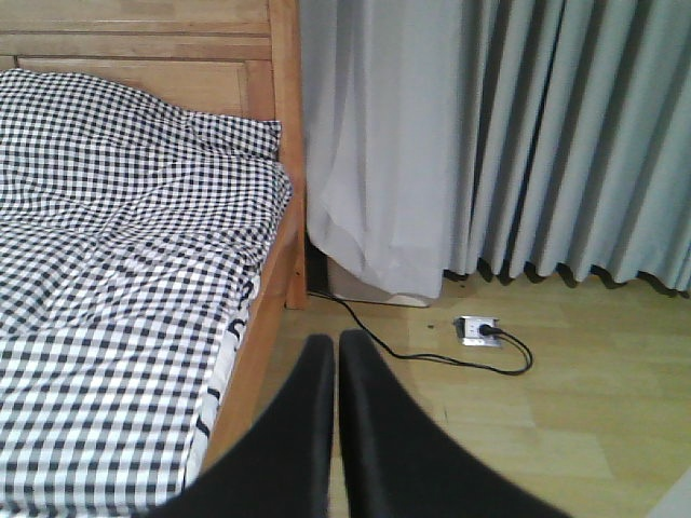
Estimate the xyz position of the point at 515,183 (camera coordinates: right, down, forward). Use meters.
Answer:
(0.538, -0.157, 1.590)

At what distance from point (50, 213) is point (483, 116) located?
1.122m

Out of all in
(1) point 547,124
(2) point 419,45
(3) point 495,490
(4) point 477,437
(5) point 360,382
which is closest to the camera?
(3) point 495,490

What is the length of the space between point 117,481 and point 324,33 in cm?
115.0

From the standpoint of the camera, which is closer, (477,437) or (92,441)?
(92,441)

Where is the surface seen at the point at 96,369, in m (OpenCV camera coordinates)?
(-0.277, 0.155, 0.628)

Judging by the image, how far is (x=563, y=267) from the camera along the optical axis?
1840 millimetres

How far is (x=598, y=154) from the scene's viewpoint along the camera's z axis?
1.574 meters

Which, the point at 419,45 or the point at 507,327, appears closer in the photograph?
the point at 419,45

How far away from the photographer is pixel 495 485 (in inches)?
2.55

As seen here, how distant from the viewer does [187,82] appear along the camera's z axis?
1.326 metres

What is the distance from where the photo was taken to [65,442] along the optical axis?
1.850 feet

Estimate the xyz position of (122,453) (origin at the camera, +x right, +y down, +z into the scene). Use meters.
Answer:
(-0.221, 0.227, 0.564)

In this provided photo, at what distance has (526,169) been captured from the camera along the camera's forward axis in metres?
1.584

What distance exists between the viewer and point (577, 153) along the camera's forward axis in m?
1.541

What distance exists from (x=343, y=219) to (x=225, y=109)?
434mm

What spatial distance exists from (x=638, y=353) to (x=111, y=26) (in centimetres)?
160.9

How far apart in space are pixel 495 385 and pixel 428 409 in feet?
0.661

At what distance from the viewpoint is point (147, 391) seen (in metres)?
0.619

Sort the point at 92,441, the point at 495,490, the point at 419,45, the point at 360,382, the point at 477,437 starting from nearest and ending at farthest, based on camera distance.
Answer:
the point at 495,490 → the point at 360,382 → the point at 92,441 → the point at 477,437 → the point at 419,45

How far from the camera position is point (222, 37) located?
1.269 meters

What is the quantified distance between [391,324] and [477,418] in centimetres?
38.8

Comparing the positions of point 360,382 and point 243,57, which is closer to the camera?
point 360,382
